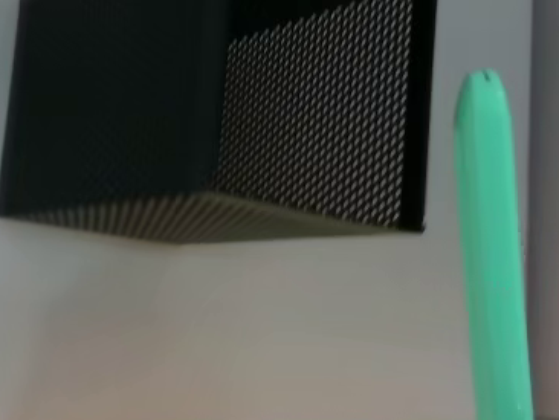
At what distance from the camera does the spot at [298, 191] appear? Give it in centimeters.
27 cm
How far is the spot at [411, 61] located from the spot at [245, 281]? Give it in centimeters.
12 cm
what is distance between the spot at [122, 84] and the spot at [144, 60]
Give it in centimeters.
1 cm
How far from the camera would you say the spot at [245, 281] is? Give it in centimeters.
34 cm
